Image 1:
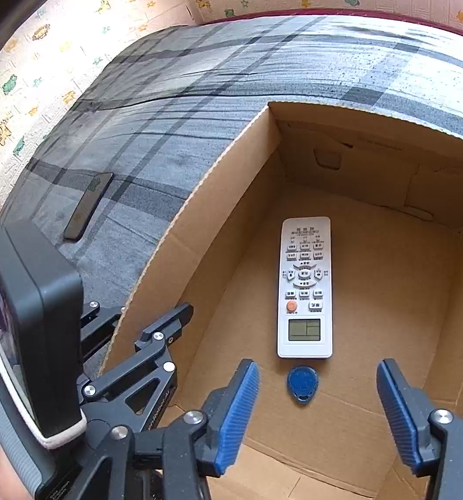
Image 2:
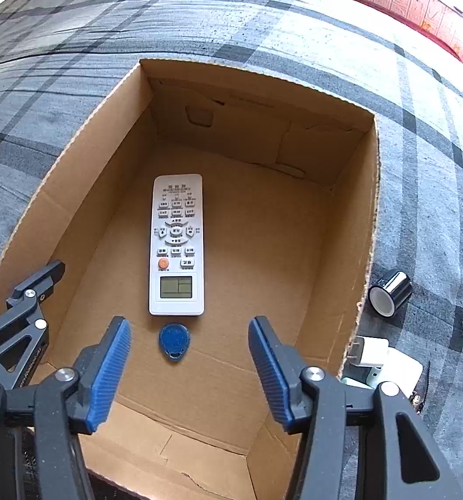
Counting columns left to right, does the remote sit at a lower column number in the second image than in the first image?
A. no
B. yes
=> B
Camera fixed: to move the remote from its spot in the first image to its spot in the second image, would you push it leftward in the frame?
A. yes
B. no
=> A
